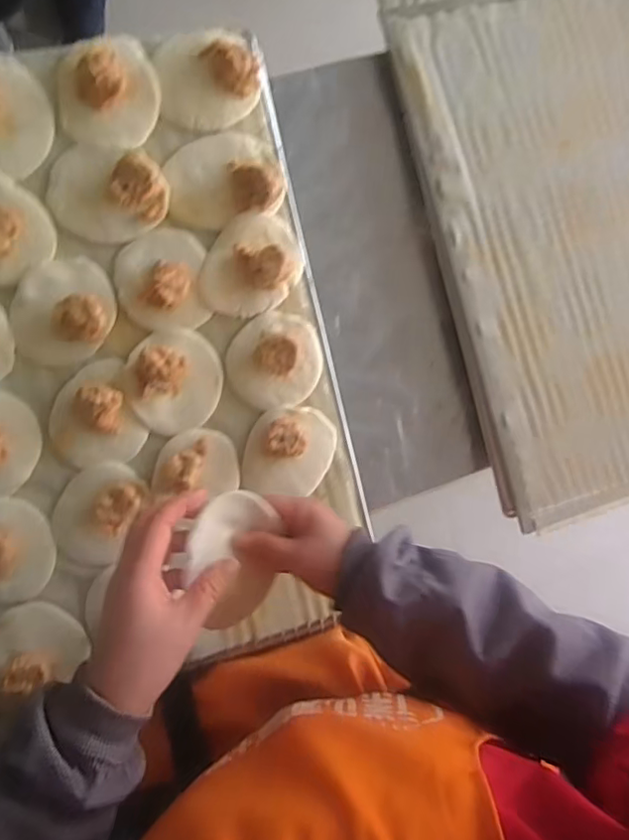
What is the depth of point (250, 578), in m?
0.426
